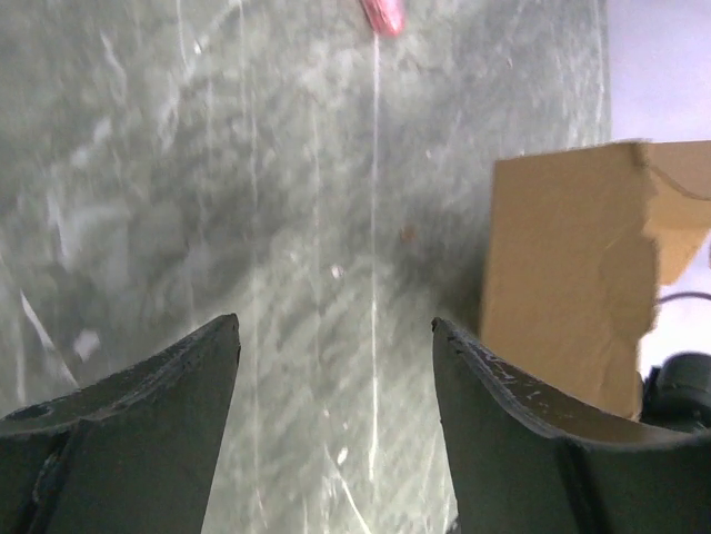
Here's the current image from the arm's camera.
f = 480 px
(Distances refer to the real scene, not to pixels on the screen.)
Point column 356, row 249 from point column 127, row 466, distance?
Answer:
171 millimetres
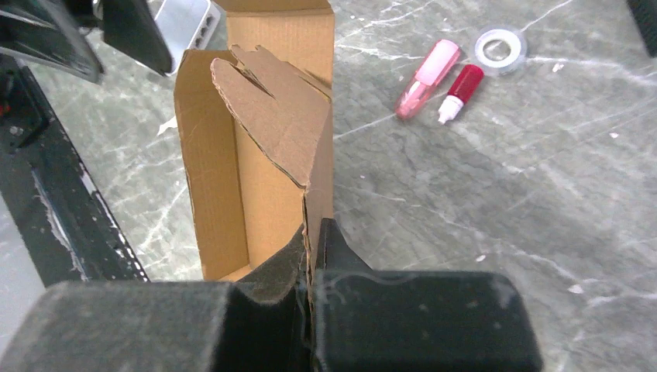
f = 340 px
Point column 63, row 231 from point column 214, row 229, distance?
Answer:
270 millimetres
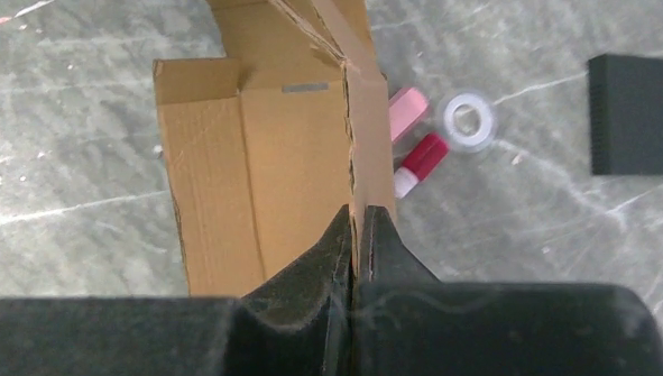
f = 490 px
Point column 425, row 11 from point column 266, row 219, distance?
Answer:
204 millimetres
